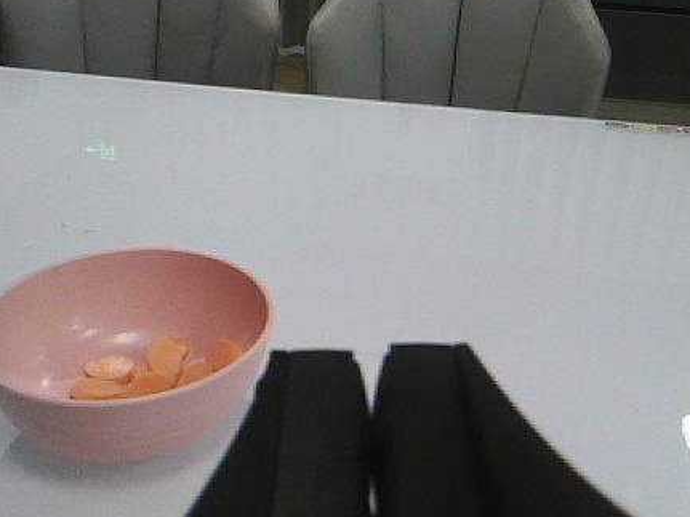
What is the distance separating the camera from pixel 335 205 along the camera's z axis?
25.22 inches

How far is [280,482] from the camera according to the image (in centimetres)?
9.0

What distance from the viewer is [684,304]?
0.522m

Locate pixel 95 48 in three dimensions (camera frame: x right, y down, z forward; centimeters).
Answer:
(-43.7, -36.7, 136.2)

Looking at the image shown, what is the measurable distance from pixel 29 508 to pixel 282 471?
0.301 meters

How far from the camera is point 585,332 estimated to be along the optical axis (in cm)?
48.8

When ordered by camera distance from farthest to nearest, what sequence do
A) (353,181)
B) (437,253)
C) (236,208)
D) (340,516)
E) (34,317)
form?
(353,181) > (236,208) > (437,253) > (34,317) > (340,516)

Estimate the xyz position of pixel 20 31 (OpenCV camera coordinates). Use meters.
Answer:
(-0.534, -0.374, 1.285)

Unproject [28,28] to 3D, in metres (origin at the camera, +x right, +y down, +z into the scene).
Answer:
(-0.523, -0.381, 1.289)

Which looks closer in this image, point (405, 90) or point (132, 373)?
point (132, 373)

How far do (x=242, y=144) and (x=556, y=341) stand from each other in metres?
0.396

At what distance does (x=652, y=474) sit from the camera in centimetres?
38.2

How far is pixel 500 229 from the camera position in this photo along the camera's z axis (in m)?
0.611

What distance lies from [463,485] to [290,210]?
0.544m

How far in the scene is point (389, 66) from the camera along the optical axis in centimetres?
129.9

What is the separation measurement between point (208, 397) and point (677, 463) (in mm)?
227

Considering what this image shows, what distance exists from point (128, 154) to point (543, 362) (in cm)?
44.4

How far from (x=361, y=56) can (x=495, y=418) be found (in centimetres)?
121.8

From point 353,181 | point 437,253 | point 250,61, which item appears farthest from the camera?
point 250,61

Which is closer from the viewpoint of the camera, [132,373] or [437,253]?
[132,373]

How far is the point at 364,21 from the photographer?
1257 mm

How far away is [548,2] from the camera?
1228 mm
